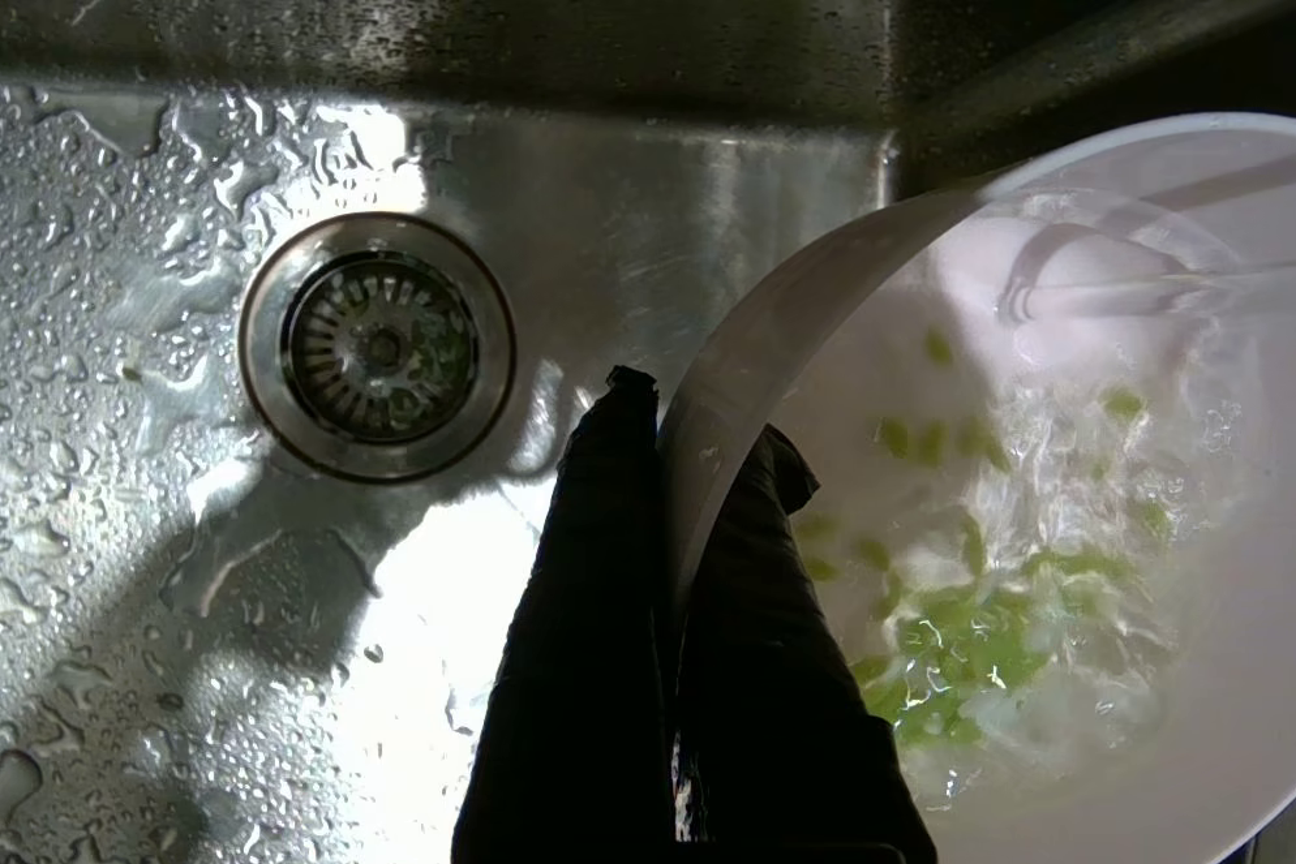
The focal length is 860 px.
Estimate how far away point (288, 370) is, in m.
0.36
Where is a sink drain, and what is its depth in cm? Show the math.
Position in the image: (380, 343)
Edge pixels: (241, 347), (513, 347)
Size in the image = 513 - 241 = 272 px
Actual size ≈ 11.5 cm
Distance from the camera = focal length × actual size / size in the image = 860 × 11.5 / 272 = 36.4 cm
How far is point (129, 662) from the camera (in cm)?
37.7
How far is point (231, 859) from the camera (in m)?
0.40
